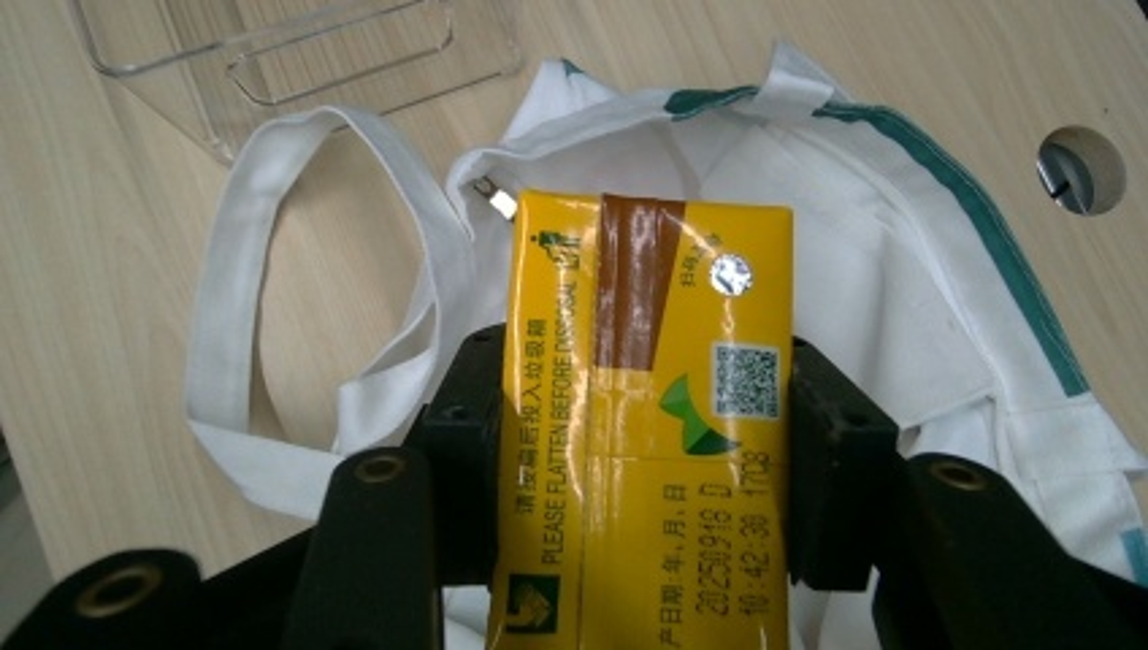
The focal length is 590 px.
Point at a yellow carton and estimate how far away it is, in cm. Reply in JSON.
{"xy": [651, 318], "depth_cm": 7.2}
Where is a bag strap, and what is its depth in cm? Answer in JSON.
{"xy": [280, 472], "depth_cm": 21.0}
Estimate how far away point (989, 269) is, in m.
0.222
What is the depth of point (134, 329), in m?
0.256
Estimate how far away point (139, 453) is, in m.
0.248
